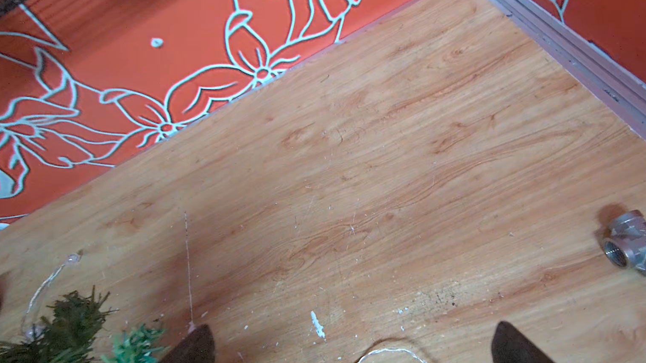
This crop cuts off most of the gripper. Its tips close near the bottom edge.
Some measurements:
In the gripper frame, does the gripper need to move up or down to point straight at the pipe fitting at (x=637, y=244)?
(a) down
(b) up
(a)
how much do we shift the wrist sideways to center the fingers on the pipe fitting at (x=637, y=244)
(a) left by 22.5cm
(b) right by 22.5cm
(b)
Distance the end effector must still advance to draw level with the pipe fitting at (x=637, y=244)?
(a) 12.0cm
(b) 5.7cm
(a)
